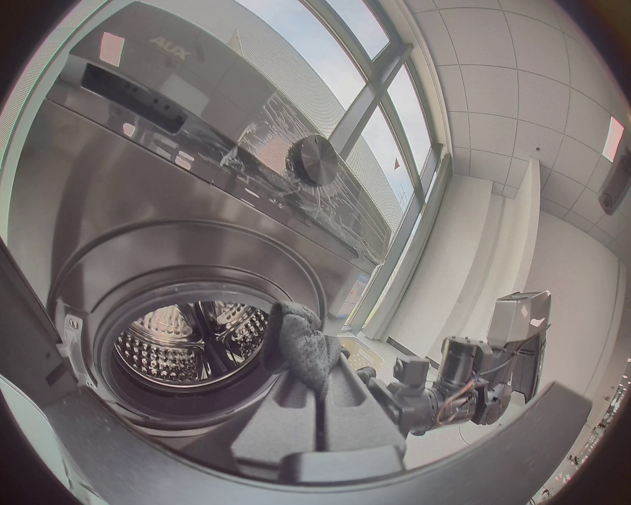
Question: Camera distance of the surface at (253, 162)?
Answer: 5.5 inches

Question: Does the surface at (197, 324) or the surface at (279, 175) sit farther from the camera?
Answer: the surface at (197, 324)

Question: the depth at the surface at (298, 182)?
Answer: 7.0 inches

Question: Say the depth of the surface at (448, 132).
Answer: 59.6 inches

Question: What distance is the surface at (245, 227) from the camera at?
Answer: 6.6 inches

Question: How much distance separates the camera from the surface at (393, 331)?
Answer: 81.8 inches

